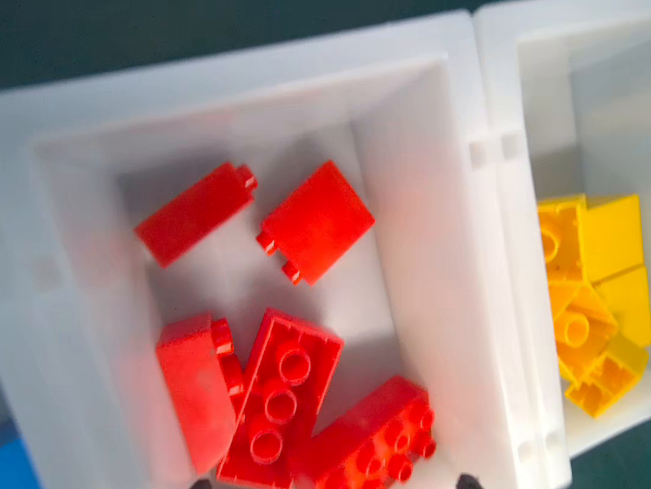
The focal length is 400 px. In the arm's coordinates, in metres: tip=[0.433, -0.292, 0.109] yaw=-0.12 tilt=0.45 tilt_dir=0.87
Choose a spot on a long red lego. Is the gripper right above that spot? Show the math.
Long red lego: pixel (295, 355)
Going straight down, the gripper lands at: (286, 368)
Gap right in the picture ≈ 0.005 m
Gap up in the picture ≈ 0.004 m
Picture right, in the arm's axes = (cos(yaw), sin(yaw)) = (cos(-0.12), sin(-0.12)) = (0.993, -0.120)
Picture up, in the arm's axes = (-sin(yaw), cos(yaw)) = (0.120, 0.993)
Move = gap right * picture right + gap up * picture up = 0.005 * (0.993, -0.120) + 0.004 * (0.120, 0.993) = (0.005, 0.003) m
Target = tip + move = (0.433, -0.292) + (0.005, 0.003) = (0.438, -0.289) m
Distance to move = sqrt(0.005^2 + 0.003^2) = 0.006 m
Lined up (within 0.02 m)? 0.006 < 0.02, so yes
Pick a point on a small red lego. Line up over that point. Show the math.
Small red lego: pixel (323, 217)
Going straight down, the gripper lands at: (286, 368)
Gap right in the picture ≈ 0.016 m
Gap up in the picture ≈ 0.056 m
Picture right, in the arm's axes = (cos(yaw), sin(yaw)) = (cos(-0.12), sin(-0.12)) = (0.993, -0.120)
Picture up, in the arm's axes = (-sin(yaw), cos(yaw)) = (0.120, 0.993)
Move = gap right * picture right + gap up * picture up = 0.016 * (0.993, -0.120) + 0.056 * (0.120, 0.993) = (0.023, 0.054) m
Target = tip + move = (0.433, -0.292) + (0.023, 0.054) = (0.456, -0.238) m
Distance to move = sqrt(0.023^2 + 0.054^2) = 0.059 m
Lined up already (within 0.02 m)? 0.059 >= 0.02, so no
